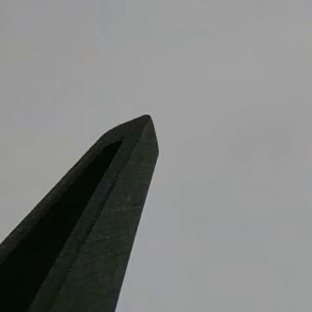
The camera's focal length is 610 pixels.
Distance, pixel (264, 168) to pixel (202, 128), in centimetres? 6.7
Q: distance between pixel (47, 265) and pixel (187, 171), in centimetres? 28.6
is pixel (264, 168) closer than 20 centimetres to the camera no
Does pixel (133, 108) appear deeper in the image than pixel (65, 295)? yes
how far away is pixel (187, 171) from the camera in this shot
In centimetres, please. 37.6
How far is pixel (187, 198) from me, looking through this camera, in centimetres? 35.2
